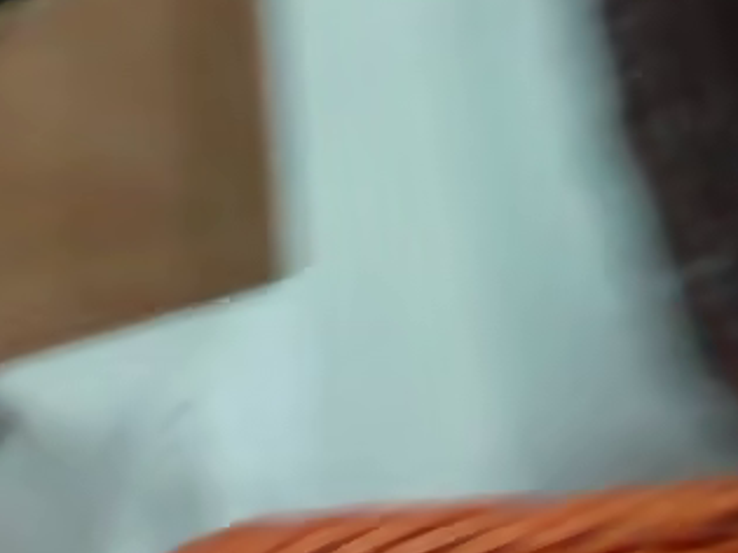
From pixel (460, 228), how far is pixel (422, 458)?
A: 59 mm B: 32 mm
A
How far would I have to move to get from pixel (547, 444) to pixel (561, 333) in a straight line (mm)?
27 mm.
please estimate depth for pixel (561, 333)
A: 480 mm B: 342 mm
B
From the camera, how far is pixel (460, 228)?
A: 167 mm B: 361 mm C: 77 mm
B
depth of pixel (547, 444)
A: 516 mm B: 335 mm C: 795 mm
B
